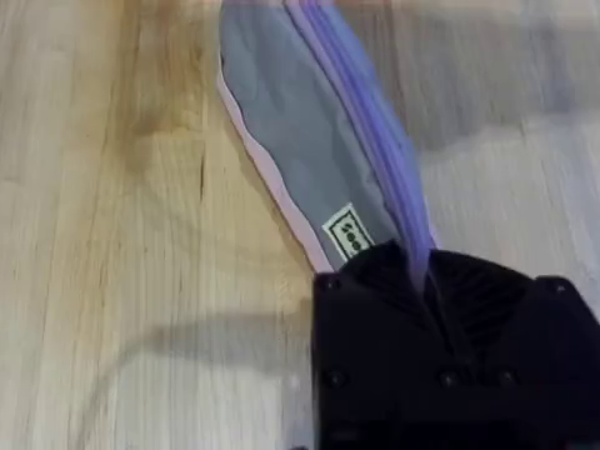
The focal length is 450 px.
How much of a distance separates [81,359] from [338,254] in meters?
0.164

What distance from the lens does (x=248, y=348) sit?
10.37 inches

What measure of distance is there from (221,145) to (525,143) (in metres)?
0.200

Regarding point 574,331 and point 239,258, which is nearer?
point 574,331

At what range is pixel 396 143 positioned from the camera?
0.644 feet

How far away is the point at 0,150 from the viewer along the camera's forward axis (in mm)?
306

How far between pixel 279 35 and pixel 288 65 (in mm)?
15

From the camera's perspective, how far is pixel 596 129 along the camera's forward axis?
29.9 cm

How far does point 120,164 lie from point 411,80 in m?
0.204

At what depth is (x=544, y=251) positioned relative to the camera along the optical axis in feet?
0.904

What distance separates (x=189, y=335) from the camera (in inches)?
10.49

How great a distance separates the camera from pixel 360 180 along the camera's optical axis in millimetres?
208

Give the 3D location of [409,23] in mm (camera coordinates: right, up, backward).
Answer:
(79, 145, -328)

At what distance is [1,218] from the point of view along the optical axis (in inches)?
11.49

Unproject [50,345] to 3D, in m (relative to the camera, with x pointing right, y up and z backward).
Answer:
(-0.146, -0.071, -0.267)

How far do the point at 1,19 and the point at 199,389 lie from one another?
0.303 metres

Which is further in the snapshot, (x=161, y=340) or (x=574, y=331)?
(x=161, y=340)

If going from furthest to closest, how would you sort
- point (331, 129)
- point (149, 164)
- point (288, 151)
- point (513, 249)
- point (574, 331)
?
point (149, 164) > point (513, 249) > point (288, 151) > point (331, 129) > point (574, 331)

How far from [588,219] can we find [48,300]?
0.334 m

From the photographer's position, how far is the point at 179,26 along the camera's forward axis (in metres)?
0.332

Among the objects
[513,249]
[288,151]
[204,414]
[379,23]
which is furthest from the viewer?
[379,23]

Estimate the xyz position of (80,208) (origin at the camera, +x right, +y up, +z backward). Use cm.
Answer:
(-14.0, 1.1, -29.2)

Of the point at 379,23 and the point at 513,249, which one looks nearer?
the point at 513,249
